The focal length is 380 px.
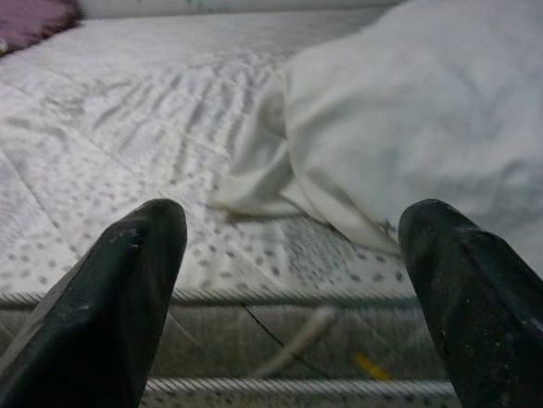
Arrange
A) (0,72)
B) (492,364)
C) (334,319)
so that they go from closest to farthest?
(492,364) < (334,319) < (0,72)

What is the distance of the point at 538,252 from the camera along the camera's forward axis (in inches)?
8.66

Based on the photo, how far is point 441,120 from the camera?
0.847 feet

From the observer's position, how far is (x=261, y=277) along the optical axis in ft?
0.971

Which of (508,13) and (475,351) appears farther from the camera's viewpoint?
(508,13)

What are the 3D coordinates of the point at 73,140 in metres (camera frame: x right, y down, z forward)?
(-0.273, -0.088, 0.515)

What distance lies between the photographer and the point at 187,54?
86.6 centimetres

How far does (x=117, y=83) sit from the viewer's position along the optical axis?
713mm

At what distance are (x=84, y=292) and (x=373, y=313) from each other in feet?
0.808

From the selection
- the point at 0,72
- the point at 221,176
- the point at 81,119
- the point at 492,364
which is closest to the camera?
the point at 492,364

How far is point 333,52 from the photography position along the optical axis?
1.091 feet

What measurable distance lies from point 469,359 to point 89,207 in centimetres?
38.1

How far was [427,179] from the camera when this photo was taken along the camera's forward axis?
0.258 m

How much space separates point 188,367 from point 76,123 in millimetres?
434

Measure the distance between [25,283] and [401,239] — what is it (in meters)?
0.310

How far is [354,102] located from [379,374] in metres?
0.208

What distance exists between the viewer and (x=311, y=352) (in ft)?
0.916

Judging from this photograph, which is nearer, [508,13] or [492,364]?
[492,364]

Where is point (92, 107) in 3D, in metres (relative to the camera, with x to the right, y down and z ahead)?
(-0.298, -0.161, 0.618)

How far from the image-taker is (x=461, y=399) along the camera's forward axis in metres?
0.073

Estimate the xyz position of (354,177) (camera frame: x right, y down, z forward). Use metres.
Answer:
(0.064, -0.021, 0.292)

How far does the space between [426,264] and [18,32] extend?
130.3 cm

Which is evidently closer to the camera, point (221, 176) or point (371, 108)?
point (371, 108)
